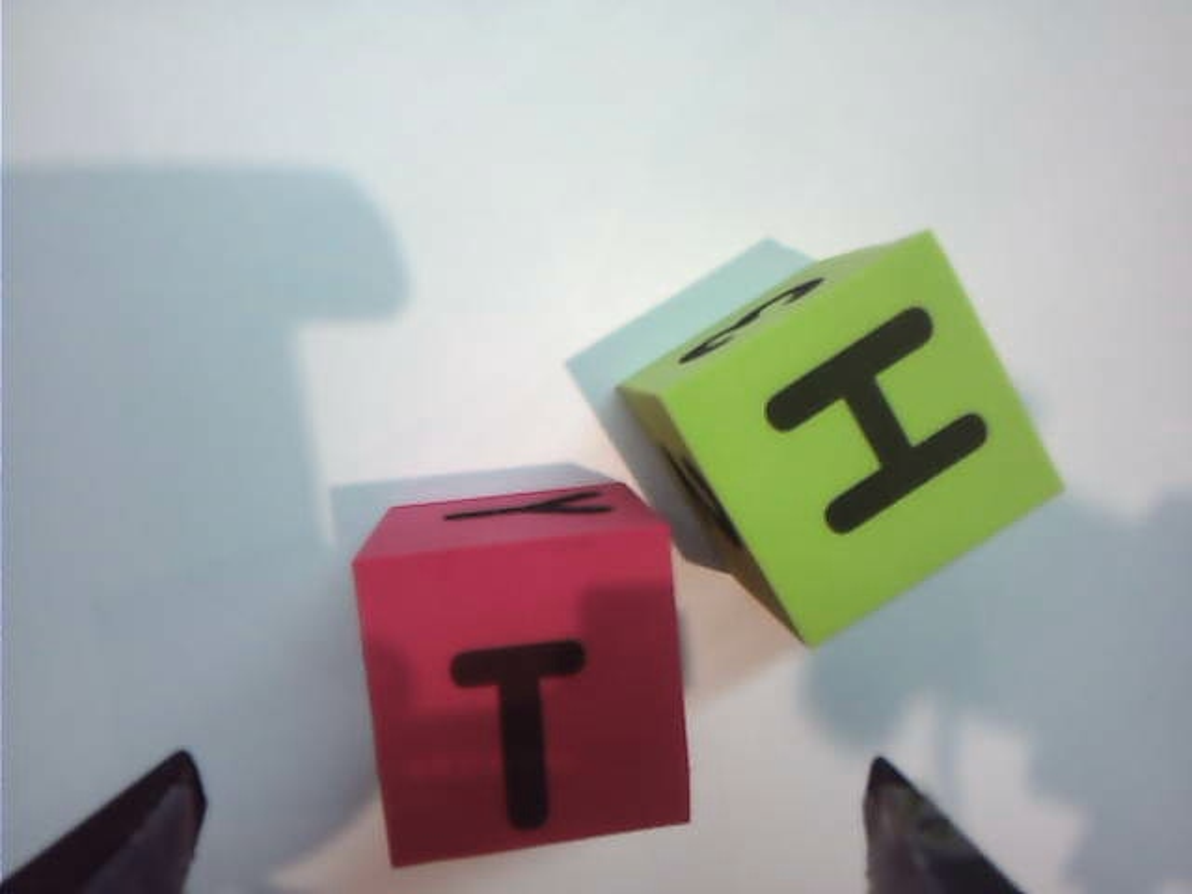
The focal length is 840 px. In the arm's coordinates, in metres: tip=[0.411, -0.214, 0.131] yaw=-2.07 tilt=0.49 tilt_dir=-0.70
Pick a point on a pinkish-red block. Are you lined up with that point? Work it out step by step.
Pinkish-red block: pixel (518, 628)
Going straight down, the gripper lands at: (526, 681)
Offset right in the picture ≈ -0.001 m
Offset up in the picture ≈ 0.008 m
Picture right, in the arm's axes = (cos(yaw), sin(yaw)) = (cos(-2.07), sin(-2.07)) = (-0.479, -0.878)
Picture up, in the arm's axes = (-sin(yaw), cos(yaw)) = (0.878, -0.479)
Move = offset right × picture right + offset up × picture up = -0.001 × (-0.479, -0.878) + 0.008 × (0.878, -0.479) = (0.008, -0.003) m
New position = tip + move = (0.411, -0.214) + (0.008, -0.003) = (0.419, -0.217) m
Distance to move = √(0.008² + (-0.003)²) = 0.009 m
Lined up (within 0.02 m)? 0.009 < 0.02, so yes
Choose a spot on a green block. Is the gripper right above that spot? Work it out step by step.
Green block: pixel (846, 433)
Going straight down, the gripper lands at: (526, 681)
Offset right in the picture ≈ 0.051 m
Offset up in the picture ≈ 0.040 m
Picture right, in the arm's axes = (cos(yaw), sin(yaw)) = (cos(-2.07), sin(-2.07)) = (-0.479, -0.878)
Picture up, in the arm's axes = (-sin(yaw), cos(yaw)) = (0.878, -0.479)
Move = offset right × picture right + offset up × picture up = 0.051 × (-0.479, -0.878) + 0.040 × (0.878, -0.479) = (0.011, -0.064) m
New position = tip + move = (0.411, -0.214) + (0.011, -0.064) = (0.422, -0.278) m
Distance to move = √(0.011² + (-0.064)²) = 0.065 m
Lined up (within 0.02 m)? 0.065 ≥ 0.02, so no
